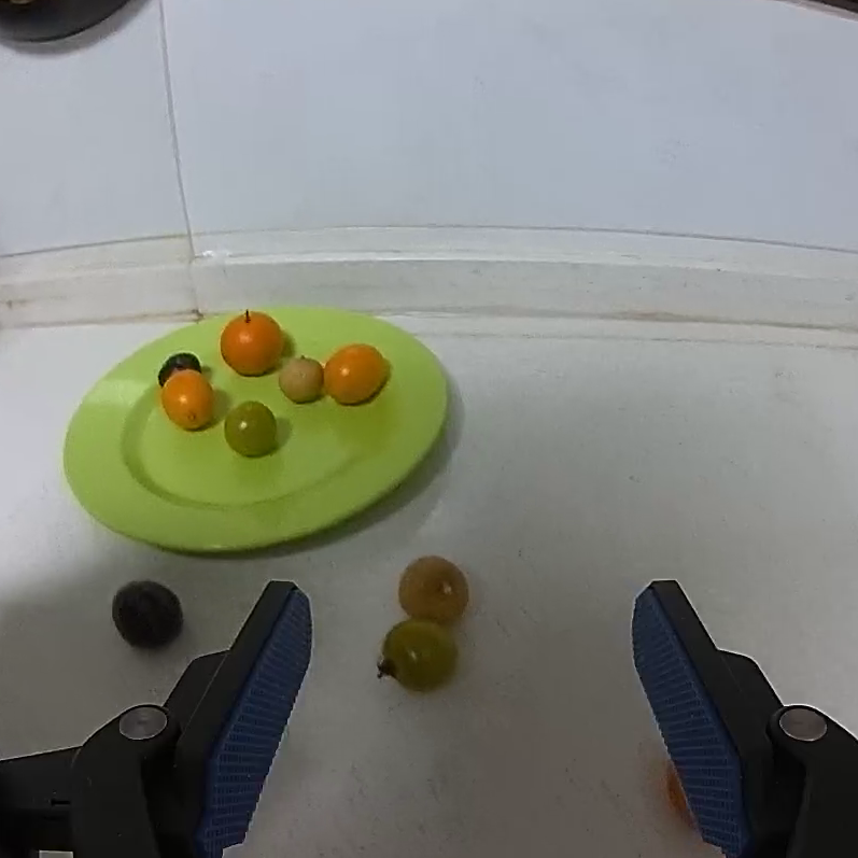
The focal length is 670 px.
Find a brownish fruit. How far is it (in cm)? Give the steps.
Position in the image: (433, 590)
Opposite edges: (400, 580), (469, 600)
Apparent span = sqrt((469 - 400)^2 + (600 - 580)^2) = 72 px
True span ≈ 2.8 cm
Distance = focal length * true span / apparent span = 670 * 2.8 / 72 = 26.1 cm
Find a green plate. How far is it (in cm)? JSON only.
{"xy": [377, 472], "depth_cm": 31.5}
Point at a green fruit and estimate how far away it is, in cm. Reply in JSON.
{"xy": [422, 655], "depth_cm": 22.7}
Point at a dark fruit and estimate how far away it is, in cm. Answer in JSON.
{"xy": [148, 612], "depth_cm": 23.6}
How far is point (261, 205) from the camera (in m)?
0.442
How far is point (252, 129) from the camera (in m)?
0.408
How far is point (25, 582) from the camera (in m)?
0.265
